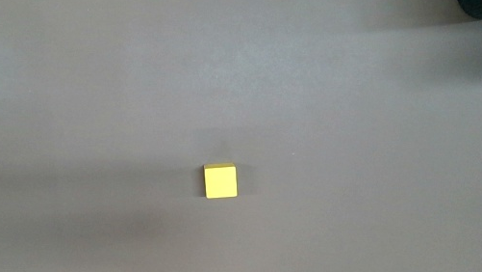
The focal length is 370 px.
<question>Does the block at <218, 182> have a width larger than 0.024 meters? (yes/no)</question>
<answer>yes</answer>
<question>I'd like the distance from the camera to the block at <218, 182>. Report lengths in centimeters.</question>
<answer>It's roughly 59.8 centimeters from the lens.</answer>
